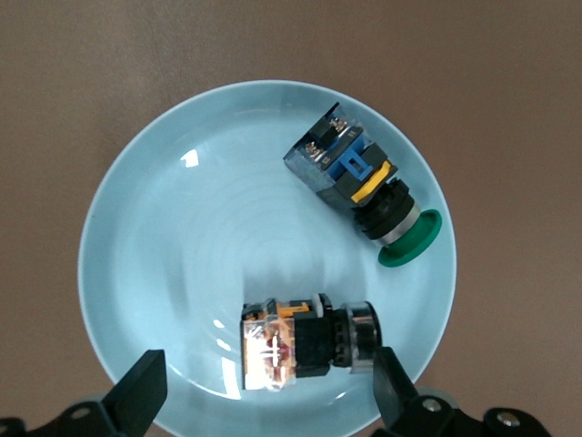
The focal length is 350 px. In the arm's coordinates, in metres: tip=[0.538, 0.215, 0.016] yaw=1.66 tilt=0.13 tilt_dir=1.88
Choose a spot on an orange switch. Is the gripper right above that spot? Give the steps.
Orange switch: pixel (296, 341)
Going straight down, the gripper lands at: (271, 355)
Gap right in the image ≈ 0.012 m
Gap up in the image ≈ 0.007 m
Image right, in the arm's axes = (cos(yaw), sin(yaw)) = (cos(1.66), sin(1.66)) = (-0.089, 0.996)
Image up, in the arm's axes = (-sin(yaw), cos(yaw)) = (-0.996, -0.089)
Move = gap right × image right + gap up × image up = 0.012 × (-0.089, 0.996) + 0.007 × (-0.996, -0.089) = (-0.008, 0.011) m
New position = tip + move = (0.538, 0.215) + (-0.008, 0.011) = (0.530, 0.226) m
Length of the move = √((-0.008)² + 0.011²) = 0.014 m
Lined up (within 0.02 m)? 0.014 < 0.02, so yes
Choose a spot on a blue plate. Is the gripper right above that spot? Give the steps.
Blue plate: pixel (164, 246)
Going straight down, the gripper lands at: (271, 355)
Gap right in the image ≈ -0.052 m
Gap up in the image ≈ 0.050 m
Image right, in the arm's axes = (cos(yaw), sin(yaw)) = (cos(1.66), sin(1.66)) = (-0.089, 0.996)
Image up, in the arm's axes = (-sin(yaw), cos(yaw)) = (-0.996, -0.089)
Move = gap right × image right + gap up × image up = -0.052 × (-0.089, 0.996) + 0.050 × (-0.996, -0.089) = (-0.045, -0.056) m
New position = tip + move = (0.538, 0.215) + (-0.045, -0.056) = (0.493, 0.159) m
Length of the move = √((-0.045)² + (-0.056)²) = 0.072 m
Lined up (within 0.02 m)? 0.072 ≥ 0.02, so no
